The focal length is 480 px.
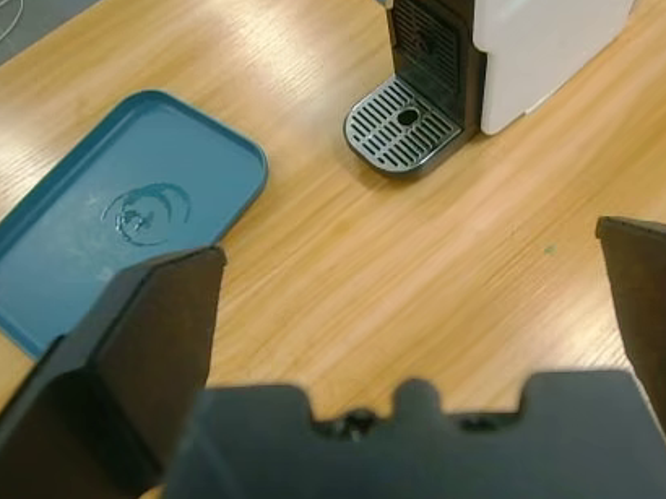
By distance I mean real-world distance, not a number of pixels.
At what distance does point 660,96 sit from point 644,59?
43 millimetres

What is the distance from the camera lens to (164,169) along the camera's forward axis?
0.460 metres

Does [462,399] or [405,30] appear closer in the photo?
[462,399]

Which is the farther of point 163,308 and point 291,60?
point 291,60

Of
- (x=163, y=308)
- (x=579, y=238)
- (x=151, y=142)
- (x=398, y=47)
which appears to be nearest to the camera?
(x=163, y=308)

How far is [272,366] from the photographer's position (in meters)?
0.368

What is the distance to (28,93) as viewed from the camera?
0.534m

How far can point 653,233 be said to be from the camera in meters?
0.089

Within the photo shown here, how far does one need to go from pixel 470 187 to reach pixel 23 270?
1.239ft

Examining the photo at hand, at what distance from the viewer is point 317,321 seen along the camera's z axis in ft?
1.230

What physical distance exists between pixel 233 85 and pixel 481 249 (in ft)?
0.936

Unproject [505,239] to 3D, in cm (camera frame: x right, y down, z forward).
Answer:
(13.7, -0.8, 36.8)

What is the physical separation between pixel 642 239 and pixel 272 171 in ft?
1.221

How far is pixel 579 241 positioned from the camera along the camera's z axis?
0.354m

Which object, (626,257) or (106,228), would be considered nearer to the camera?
(626,257)

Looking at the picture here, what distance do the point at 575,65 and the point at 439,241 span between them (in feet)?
0.665

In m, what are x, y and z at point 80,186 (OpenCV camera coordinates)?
(-0.219, -0.054, 0.470)

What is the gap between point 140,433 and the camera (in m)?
0.085

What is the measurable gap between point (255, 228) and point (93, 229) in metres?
0.140

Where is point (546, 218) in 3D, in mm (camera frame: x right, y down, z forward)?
(171, -26, 368)

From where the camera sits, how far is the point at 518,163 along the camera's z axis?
0.393 metres

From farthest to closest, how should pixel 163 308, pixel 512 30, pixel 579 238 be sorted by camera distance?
pixel 579 238
pixel 512 30
pixel 163 308

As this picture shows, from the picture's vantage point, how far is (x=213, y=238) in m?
0.420
